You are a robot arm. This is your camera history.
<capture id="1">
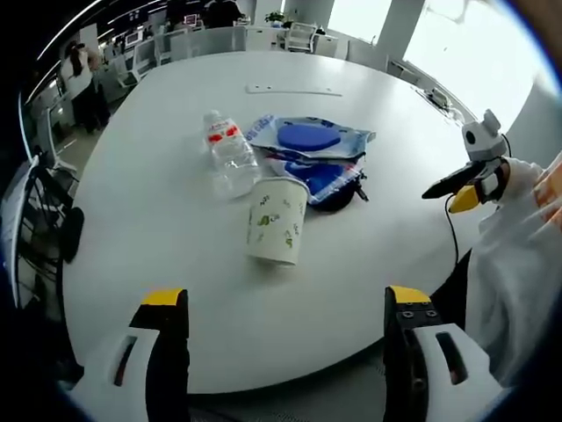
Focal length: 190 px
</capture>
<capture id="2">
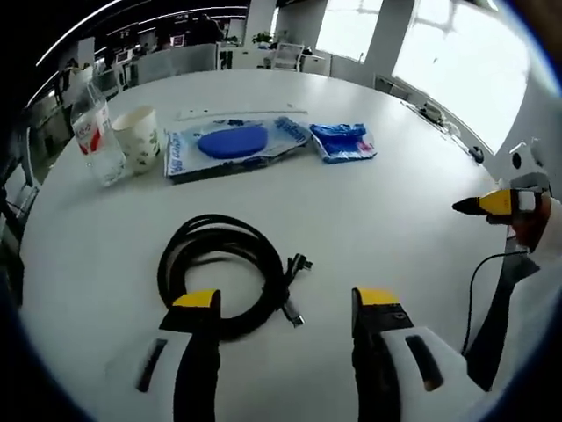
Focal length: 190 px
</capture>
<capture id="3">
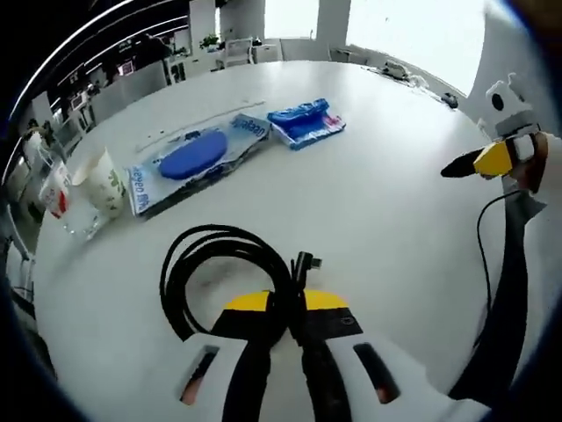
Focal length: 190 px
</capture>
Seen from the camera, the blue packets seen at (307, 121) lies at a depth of 28.1 centimeters.
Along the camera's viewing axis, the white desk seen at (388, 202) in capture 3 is 19.9 centimeters out.
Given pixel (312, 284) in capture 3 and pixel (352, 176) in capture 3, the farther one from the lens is pixel (352, 176) in capture 3.
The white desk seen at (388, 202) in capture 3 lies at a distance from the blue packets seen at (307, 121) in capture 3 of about 18.1 centimeters.
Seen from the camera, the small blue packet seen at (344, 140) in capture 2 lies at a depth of 30.3 centimeters.
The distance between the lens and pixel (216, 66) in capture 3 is 215.5 centimeters.
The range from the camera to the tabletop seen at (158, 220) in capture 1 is 21.7 centimeters.
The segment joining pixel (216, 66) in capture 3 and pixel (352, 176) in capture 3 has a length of 318.3 centimeters.
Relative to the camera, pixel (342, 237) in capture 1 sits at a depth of 24.5 centimeters.
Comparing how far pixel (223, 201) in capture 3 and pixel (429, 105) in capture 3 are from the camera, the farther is pixel (429, 105) in capture 3.
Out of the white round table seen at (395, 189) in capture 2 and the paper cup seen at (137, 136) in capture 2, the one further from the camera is the white round table.
